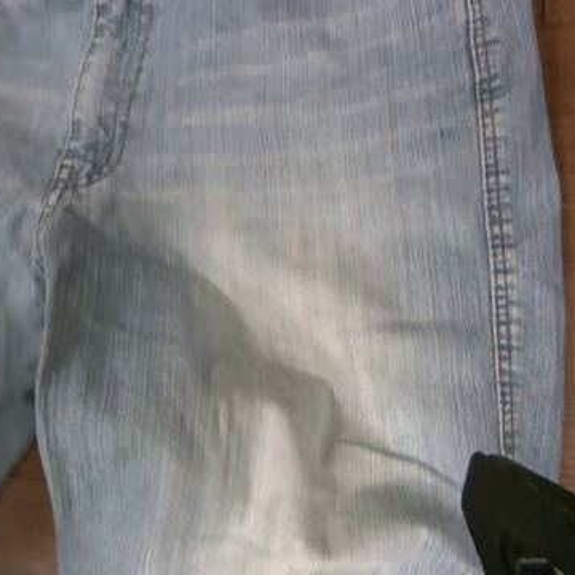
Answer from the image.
Q: How far do I need to slide sideways to line up with the denim shorts at (x=187, y=230)? Tell me briefly.
A: 0.9 in left, roughly.
Q: How far does the TCP still need to travel forward to reach the level of the denim shorts at (x=187, y=230)? Tell me briefly.
A: Around 8.0 in forward.
